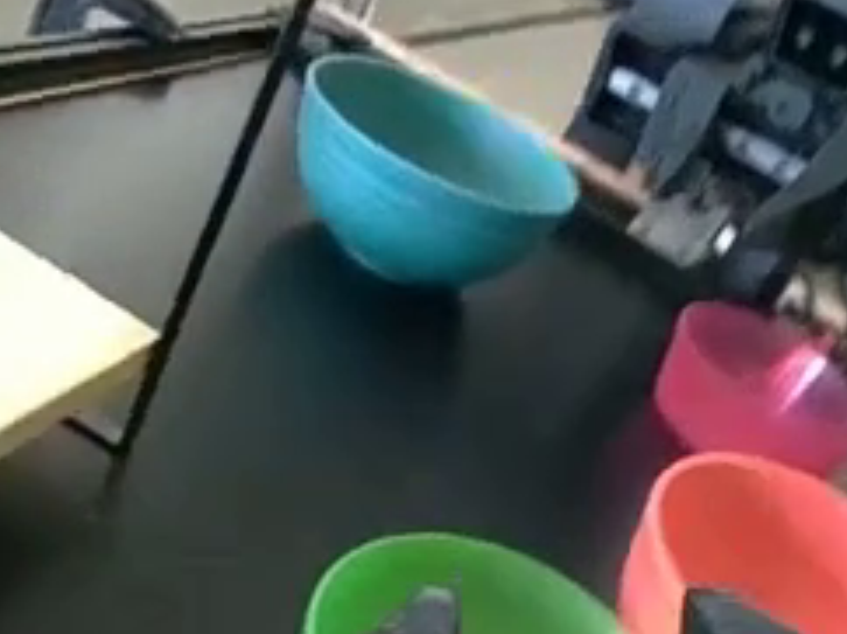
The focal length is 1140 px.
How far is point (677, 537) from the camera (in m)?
0.42
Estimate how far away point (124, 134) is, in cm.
58.2
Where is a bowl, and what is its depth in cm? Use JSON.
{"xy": [442, 194], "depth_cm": 52.1}
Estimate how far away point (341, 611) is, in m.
0.32
